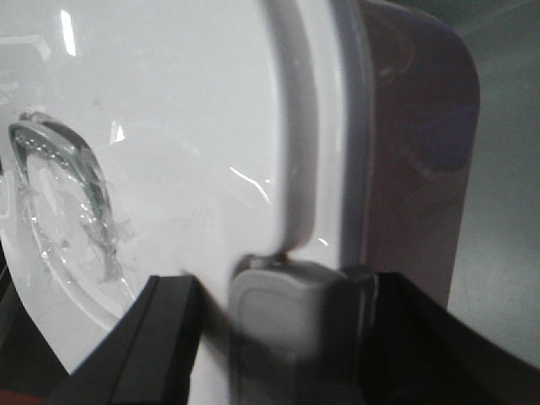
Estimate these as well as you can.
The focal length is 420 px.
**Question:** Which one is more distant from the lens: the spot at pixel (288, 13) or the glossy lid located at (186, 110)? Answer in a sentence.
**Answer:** Ranking the spot at pixel (288, 13) and the glossy lid located at (186, 110) by depth, the farther comes out as the glossy lid located at (186, 110).

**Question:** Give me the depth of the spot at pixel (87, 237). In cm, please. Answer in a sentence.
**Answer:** From the viewpoint of this photo, the spot at pixel (87, 237) is 16.8 centimetres away.

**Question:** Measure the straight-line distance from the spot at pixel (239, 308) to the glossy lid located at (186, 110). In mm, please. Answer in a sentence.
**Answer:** The distance separating the spot at pixel (239, 308) and the glossy lid located at (186, 110) is roughly 51 millimetres.

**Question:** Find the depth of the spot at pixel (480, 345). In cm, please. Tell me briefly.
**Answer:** The depth of the spot at pixel (480, 345) is 7.8 centimetres.

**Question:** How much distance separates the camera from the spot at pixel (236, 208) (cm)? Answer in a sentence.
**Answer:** The camera sees the spot at pixel (236, 208) at a depth of 9.9 centimetres.

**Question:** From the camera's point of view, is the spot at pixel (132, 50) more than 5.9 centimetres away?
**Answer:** yes

